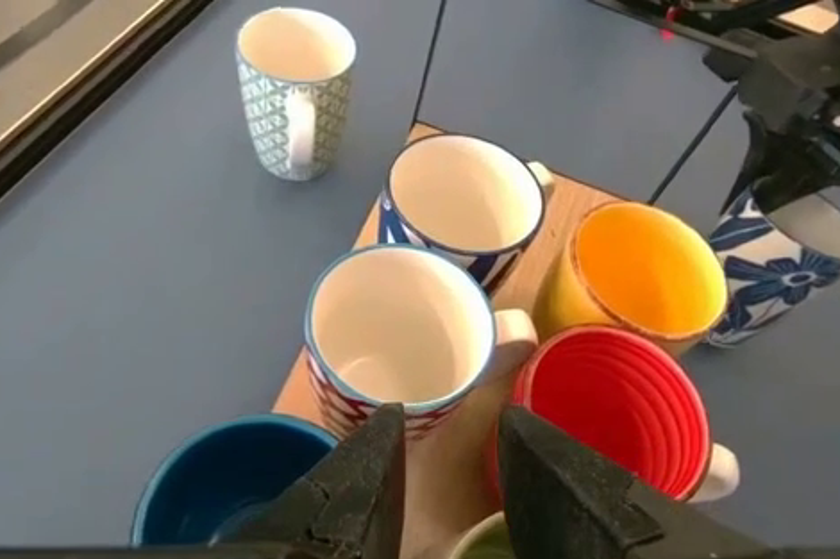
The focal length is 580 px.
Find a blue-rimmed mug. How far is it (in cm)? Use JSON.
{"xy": [408, 340], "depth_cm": 31.2}
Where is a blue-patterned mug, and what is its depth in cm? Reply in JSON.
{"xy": [785, 250], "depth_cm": 35.9}
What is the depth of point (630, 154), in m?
0.56
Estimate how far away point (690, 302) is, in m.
0.31
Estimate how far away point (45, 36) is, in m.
1.75
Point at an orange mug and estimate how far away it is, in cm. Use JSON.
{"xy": [635, 275], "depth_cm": 33.3}
